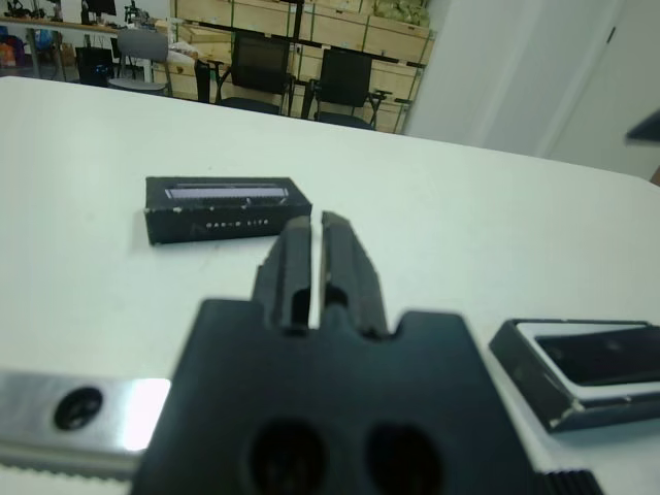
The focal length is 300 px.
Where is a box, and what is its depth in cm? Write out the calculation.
Location: (187, 208)
Endpoints: (144, 210), (310, 210)
Size in pixels = 310 − 144 = 166 px
Real size ≈ 10.9 cm
Distance from the camera = focal length × real size ÷ size in pixels = 300 × 10.9 ÷ 166 = 19.7 cm
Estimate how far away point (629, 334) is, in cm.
15.9
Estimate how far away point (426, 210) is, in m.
0.32
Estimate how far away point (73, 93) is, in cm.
48.5
